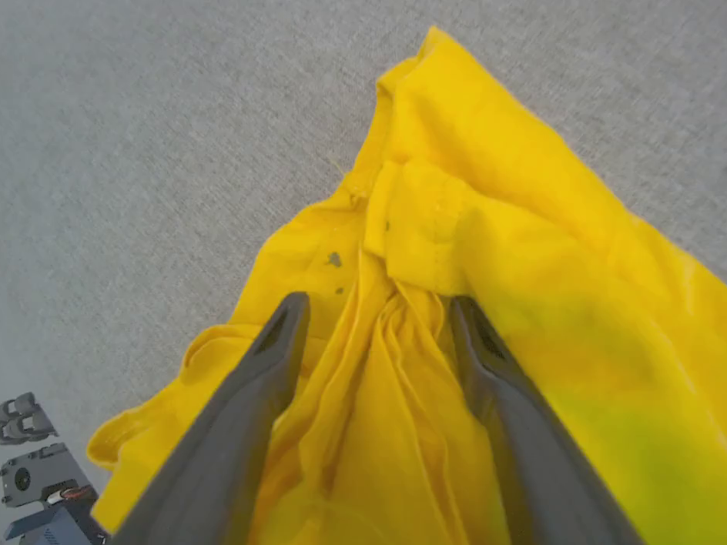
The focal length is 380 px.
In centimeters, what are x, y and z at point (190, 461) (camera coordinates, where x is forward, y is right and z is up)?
(6.2, -2.8, -3.1)

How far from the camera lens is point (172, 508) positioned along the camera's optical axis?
55 mm

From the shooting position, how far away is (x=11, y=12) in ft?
0.554

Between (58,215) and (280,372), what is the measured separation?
0.451 ft

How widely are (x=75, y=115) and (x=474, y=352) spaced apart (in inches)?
7.06

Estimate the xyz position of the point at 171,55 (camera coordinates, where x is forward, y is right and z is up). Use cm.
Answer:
(14.4, -7.3, 8.3)

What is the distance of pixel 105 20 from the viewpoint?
0.150 m

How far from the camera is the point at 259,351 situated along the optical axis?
0.284 feet

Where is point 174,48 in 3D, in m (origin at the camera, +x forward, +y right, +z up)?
(0.144, -0.072, 0.086)

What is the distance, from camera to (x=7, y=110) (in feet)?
0.537

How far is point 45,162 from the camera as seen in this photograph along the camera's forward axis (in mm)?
158

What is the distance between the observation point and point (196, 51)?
14.2 cm

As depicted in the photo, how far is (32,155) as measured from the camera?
6.28 inches

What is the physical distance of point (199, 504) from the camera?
0.057m

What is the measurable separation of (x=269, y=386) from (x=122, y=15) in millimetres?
163
